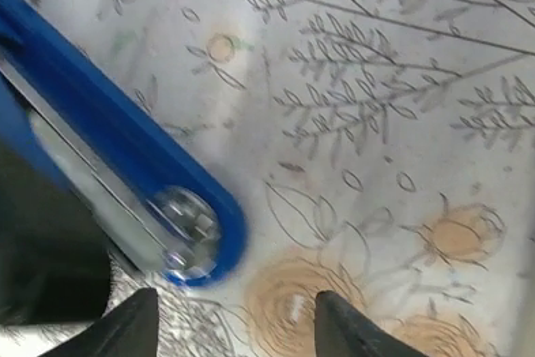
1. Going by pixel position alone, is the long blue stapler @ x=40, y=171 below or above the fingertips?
above
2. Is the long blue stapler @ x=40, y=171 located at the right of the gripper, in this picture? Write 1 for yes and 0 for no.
0
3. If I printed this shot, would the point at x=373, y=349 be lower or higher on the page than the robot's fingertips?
lower
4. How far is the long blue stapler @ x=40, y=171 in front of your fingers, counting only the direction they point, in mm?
approximately 7 mm
